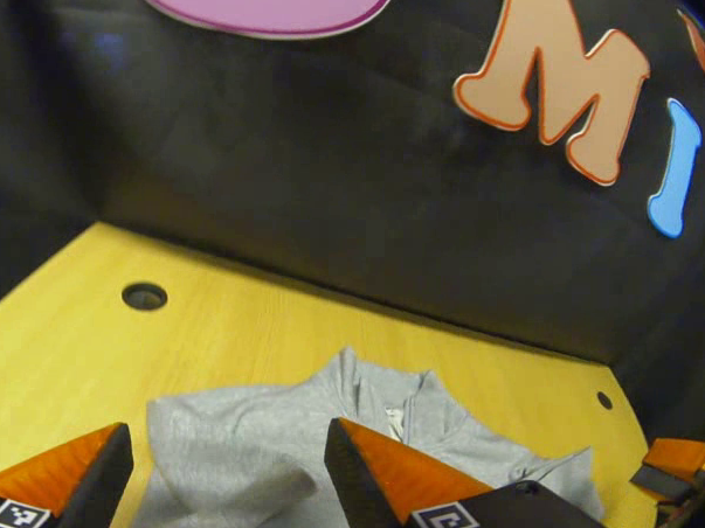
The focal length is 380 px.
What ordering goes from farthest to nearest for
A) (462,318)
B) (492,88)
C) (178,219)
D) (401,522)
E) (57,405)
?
(462,318) > (178,219) > (492,88) > (57,405) > (401,522)

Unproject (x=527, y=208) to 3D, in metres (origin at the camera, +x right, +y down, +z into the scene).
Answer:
(0.211, -0.071, 0.404)

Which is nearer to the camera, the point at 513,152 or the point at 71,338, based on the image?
the point at 71,338

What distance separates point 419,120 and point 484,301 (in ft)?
0.96

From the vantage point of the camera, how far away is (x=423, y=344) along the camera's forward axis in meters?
0.50

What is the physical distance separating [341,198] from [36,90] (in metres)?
0.35

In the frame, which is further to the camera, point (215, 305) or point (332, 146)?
point (215, 305)

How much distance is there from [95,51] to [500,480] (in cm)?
62.5

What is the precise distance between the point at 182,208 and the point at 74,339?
201mm

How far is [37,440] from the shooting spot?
0.581 ft

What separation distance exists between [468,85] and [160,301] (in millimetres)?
421

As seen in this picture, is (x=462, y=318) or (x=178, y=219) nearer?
(x=178, y=219)

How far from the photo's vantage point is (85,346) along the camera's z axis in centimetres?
27.9

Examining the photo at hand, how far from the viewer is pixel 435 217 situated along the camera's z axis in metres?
0.41

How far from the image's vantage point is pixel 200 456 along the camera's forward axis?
222 millimetres

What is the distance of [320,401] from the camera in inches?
12.66

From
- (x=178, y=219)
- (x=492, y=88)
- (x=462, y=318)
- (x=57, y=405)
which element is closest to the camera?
(x=57, y=405)

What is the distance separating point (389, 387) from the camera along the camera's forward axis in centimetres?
38.6

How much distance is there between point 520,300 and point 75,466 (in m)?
0.54

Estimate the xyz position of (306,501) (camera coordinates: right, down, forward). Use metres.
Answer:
(-0.018, 0.200, 0.227)

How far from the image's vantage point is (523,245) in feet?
1.43

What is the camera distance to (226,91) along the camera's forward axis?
0.962ft

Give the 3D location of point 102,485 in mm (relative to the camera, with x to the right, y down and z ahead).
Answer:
(-69, 79, 76)
